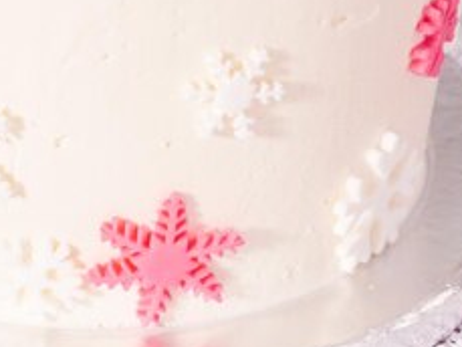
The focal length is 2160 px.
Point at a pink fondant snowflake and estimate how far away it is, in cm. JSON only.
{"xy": [164, 259], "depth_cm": 56.9}
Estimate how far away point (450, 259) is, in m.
0.60
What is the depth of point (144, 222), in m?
0.56
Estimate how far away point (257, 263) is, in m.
0.58
